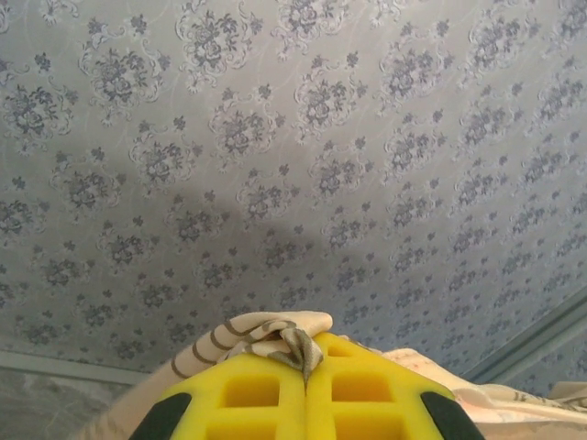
Operator: What's the 3D distance the surface at (515, 322) to the surface at (526, 102)? No need to be exact.
Robot: About 44 cm.
Operator: does the camera sit more than 79 cm from the surface at (526, 102)
True or false?
Robot: False.
Operator: Does the surface at (515, 322) lie farther from the camera than the surface at (282, 383)? True or false?
Robot: True.
Operator: depth of the surface at (109, 302)
No need to be exact.
Robot: About 47 cm.
Operator: In this picture, how far from the camera is the surface at (218, 310)? No need to be exact.
Robot: About 51 cm.
Operator: What's the depth of the surface at (255, 246) in this frame? No need to be exact.
Robot: About 45 cm.
Operator: How far is the surface at (60, 393) to the surface at (109, 302)? No need to be exact.
Robot: About 14 cm.
Operator: What's the camera's distance to the surface at (60, 393)? No need to be exact.
Robot: About 48 cm.
